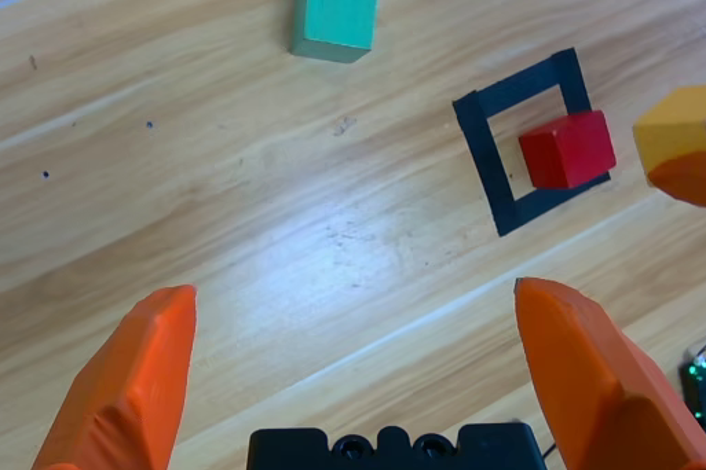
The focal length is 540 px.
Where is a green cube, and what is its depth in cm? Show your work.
Location: (337, 15)
Edges: (293, 8), (376, 20)
Apparent span = √((376 − 293)² + (20 − 8)²) = 84 px
Physical span ≈ 5.0 cm
Depth = focal length × physical span ÷ apparent span = 540 × 5.0 ÷ 84 = 32.1 cm
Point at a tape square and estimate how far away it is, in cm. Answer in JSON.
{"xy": [483, 146], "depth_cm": 38.0}
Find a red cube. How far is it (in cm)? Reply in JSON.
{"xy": [566, 149], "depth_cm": 35.0}
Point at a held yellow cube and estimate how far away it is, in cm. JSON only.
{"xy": [695, 127], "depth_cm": 26.1}
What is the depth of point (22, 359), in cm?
33.1
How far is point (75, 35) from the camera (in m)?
0.31
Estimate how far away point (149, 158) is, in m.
0.33
